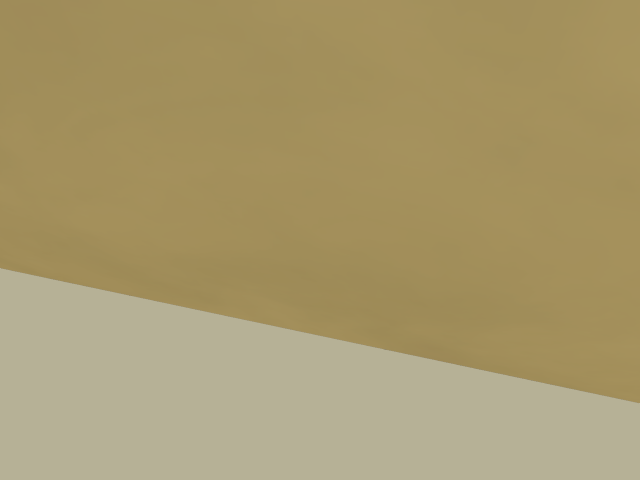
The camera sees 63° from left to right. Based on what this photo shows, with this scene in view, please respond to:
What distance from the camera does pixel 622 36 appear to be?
200 millimetres

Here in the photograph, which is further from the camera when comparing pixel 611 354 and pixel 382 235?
pixel 611 354

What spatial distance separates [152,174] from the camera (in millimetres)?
376

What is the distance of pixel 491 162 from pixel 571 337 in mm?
294

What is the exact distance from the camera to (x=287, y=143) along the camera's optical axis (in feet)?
1.010

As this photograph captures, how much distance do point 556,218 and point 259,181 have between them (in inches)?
7.48

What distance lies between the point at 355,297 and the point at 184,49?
0.323 meters

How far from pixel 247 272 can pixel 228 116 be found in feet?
0.813

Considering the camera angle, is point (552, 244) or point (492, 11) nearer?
point (492, 11)

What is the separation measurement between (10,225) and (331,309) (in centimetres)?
34.3

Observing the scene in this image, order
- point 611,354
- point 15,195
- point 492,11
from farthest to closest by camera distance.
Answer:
point 611,354
point 15,195
point 492,11

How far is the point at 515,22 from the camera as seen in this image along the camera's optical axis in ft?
0.668

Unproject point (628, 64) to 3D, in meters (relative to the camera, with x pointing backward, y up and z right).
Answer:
(-0.211, 0.070, 0.123)

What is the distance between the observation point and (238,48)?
0.246m

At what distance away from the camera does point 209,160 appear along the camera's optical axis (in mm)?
343

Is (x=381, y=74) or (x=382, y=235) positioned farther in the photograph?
(x=382, y=235)

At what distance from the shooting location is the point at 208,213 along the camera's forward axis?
0.416 metres

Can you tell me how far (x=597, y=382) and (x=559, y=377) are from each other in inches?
1.61

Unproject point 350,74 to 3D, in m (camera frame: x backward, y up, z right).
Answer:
(-0.247, 0.078, 0.014)

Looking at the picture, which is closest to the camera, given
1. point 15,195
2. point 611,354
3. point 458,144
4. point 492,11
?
point 492,11

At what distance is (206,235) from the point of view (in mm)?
457

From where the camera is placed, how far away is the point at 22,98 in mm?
322

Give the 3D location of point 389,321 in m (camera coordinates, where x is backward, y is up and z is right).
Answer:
(-0.570, -0.088, 0.075)
